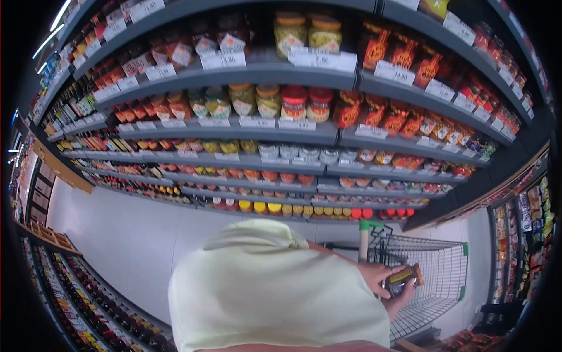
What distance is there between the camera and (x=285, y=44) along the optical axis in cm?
28.4

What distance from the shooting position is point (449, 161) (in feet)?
1.810

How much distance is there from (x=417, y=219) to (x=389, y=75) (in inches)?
53.69

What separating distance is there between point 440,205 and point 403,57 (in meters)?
1.210

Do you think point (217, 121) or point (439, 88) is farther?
point (217, 121)

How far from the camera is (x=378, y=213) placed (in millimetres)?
1190

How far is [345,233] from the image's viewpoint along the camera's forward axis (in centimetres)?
121.2

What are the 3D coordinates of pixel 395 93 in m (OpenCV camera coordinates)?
(0.296, -0.212, 0.392)

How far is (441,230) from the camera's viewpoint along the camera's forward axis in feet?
3.989

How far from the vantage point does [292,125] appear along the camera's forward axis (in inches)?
18.58

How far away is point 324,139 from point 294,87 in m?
0.168

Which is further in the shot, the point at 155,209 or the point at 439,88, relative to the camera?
the point at 155,209

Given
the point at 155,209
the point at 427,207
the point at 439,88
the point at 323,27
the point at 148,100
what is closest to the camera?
the point at 323,27

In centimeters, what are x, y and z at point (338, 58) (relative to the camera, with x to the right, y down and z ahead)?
(9.9, -21.6, 28.8)

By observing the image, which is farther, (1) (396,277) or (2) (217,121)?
(2) (217,121)

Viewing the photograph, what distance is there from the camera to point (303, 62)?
0.305 metres

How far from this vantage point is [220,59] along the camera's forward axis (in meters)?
0.301

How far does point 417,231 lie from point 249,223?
1.650 meters

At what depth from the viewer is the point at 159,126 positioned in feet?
1.626

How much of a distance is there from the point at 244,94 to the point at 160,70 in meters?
0.237

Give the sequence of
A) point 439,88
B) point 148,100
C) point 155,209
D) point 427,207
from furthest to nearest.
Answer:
point 155,209, point 427,207, point 148,100, point 439,88

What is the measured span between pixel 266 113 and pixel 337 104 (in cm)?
19.6

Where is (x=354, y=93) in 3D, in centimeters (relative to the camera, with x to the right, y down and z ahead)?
(17.1, -19.7, 40.7)
